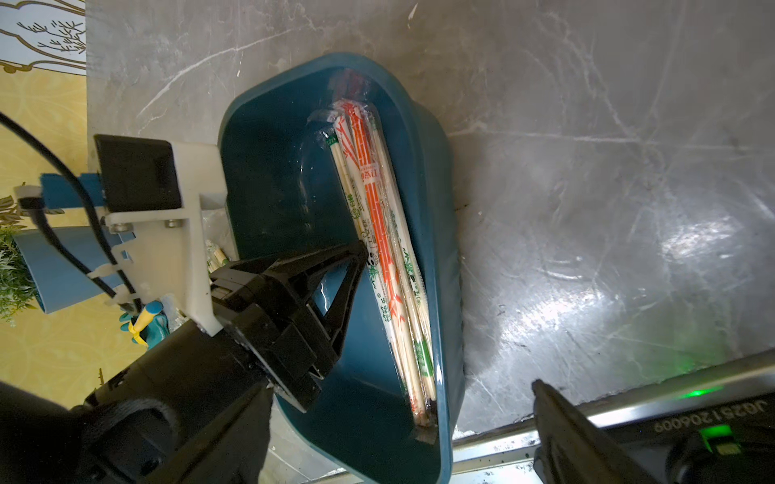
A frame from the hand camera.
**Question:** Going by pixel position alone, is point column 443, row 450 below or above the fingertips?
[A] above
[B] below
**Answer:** [B] below

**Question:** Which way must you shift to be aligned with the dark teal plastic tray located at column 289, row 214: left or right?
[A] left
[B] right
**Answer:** [A] left

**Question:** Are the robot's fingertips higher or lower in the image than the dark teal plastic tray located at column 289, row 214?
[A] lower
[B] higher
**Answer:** [A] lower

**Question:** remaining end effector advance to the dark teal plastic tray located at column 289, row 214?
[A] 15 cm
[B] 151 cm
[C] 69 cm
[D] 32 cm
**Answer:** [A] 15 cm

